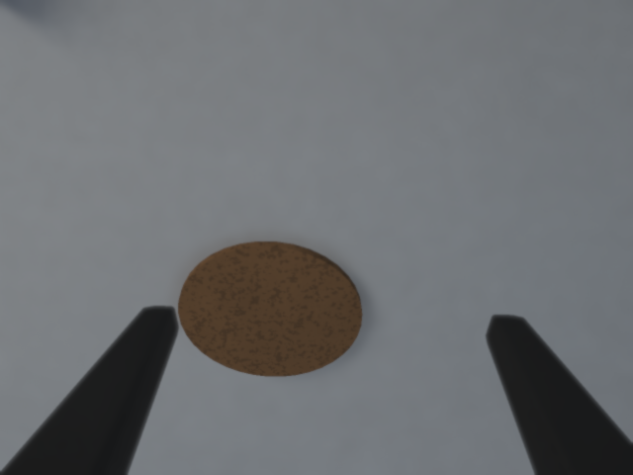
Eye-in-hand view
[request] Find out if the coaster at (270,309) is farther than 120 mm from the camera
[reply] Yes
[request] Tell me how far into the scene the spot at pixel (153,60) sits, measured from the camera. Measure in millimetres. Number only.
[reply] 155
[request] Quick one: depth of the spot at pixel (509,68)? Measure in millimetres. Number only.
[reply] 157
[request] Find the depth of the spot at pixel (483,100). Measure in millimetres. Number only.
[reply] 163
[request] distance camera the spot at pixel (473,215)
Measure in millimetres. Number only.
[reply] 192
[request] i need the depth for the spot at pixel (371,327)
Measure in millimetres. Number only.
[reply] 232
